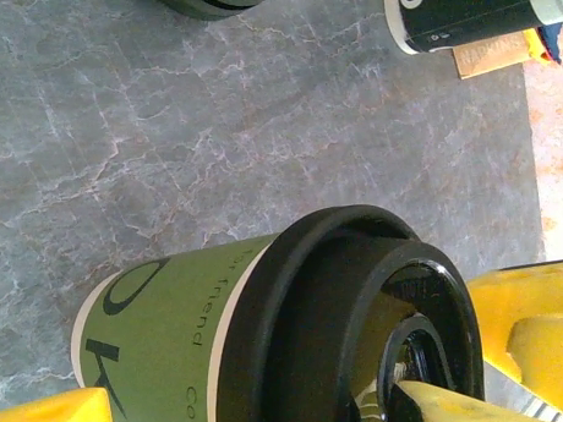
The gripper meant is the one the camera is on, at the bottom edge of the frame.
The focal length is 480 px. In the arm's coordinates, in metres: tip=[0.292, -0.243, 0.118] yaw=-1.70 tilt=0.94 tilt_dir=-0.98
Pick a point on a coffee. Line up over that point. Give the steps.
Coffee: pixel (174, 365)
Going straight down, the gripper lands at: (247, 409)
Offset right in the image ~ 0.001 m
Offset up in the image ~ 0.006 m
Image right, in the arm's axes = (cos(yaw), sin(yaw)) = (cos(-1.70), sin(-1.70)) = (-0.129, -0.992)
Image up, in the arm's axes = (-sin(yaw), cos(yaw)) = (0.992, -0.129)
Move = offset right * image right + offset up * image up = 0.001 * (-0.129, -0.992) + 0.006 * (0.992, -0.129) = (0.006, -0.002) m
Goal = tip + move = (0.292, -0.243) + (0.006, -0.002) = (0.298, -0.245) m
Length of the move = sqrt(0.006**2 + (-0.002)**2) = 0.006 m
Lined up before the move (within 0.02 m)? 0.006 < 0.02, so yes
